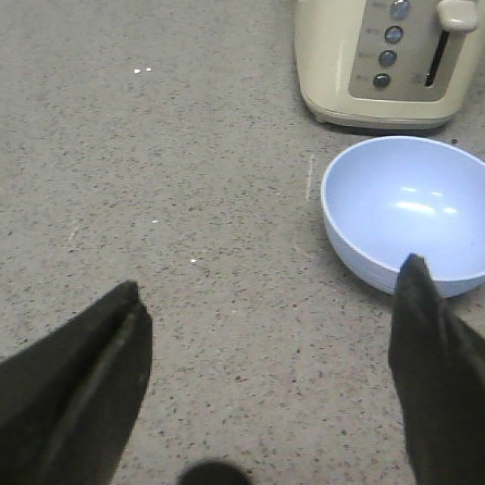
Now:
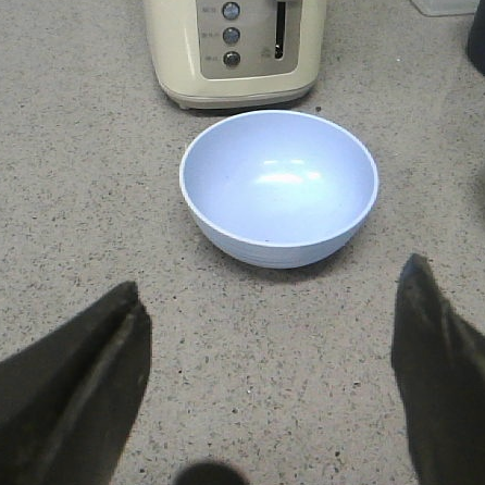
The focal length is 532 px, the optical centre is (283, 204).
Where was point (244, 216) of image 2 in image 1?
[370, 238]
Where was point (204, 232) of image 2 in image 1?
[334, 245]
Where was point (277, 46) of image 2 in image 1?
[429, 74]
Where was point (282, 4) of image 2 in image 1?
[445, 34]
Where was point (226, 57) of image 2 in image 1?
[377, 78]
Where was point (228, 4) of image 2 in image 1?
[393, 28]
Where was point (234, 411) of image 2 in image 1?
[343, 432]
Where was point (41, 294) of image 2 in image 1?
[174, 278]
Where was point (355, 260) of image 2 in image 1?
[479, 303]
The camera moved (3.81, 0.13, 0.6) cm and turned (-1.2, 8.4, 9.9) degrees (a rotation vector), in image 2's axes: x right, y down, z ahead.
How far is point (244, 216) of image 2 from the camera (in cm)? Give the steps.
Same point in image 1: (370, 238)
Lens distortion: small
Without the rotation = (370, 238) rotated by (1.2, -8.4, -9.9) degrees = (295, 218)
Shift in x = 295 - 244 = 51 px
Pixels from centre = 295 - 283 = 12 px
Depth = (focal length * move right - pixels from centre * move ahead) / shift = (532 * 3.81 - 12 * 0.6) / 51 = (2026.92 - 7.2) / 51 = 2019.72 / 51 = 39.6 cm
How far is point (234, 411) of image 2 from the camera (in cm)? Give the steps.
Same point in image 1: (343, 432)
Lens distortion: small
Without the rotation = (343, 432) rotated by (1.2, -8.4, -9.9) degrees = (302, 410)
Shift in x = 302 - 234 = 68 px
Pixels from centre = 302 - 283 = 19 px
Depth = (focal length * move right - pixels from centre * move ahead) / shift = (532 * 3.81 - 19 * 0.6) / 68 = (2026.92 - 11.4) / 68 = 2015.52 / 68 = 29.6 cm
